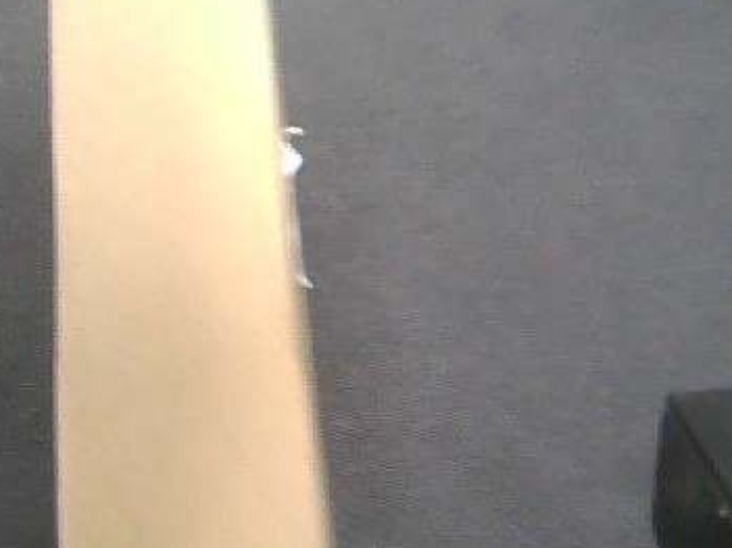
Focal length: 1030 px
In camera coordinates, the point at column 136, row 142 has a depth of 24 cm.
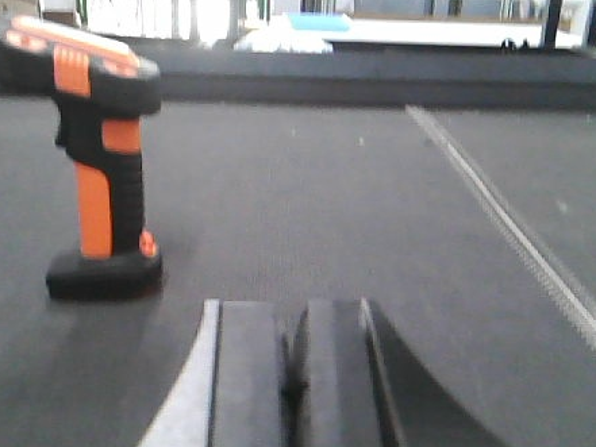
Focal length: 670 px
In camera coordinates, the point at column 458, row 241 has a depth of 58 cm.
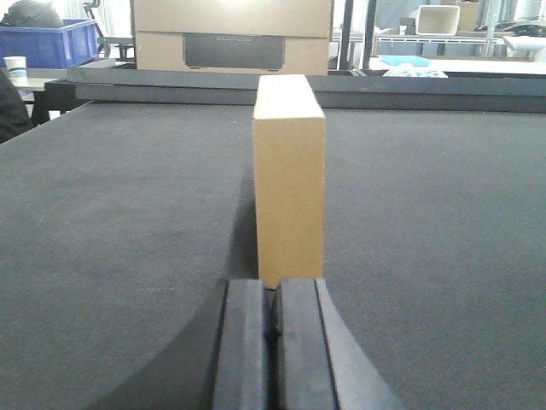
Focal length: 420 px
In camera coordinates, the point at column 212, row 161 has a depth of 67 cm.
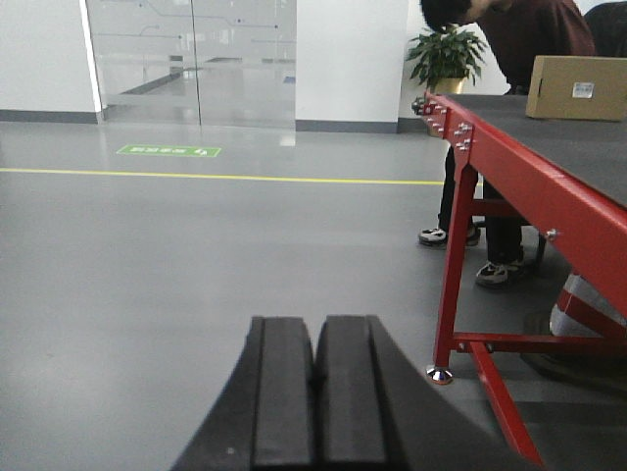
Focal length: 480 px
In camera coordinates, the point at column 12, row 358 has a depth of 148 cm.
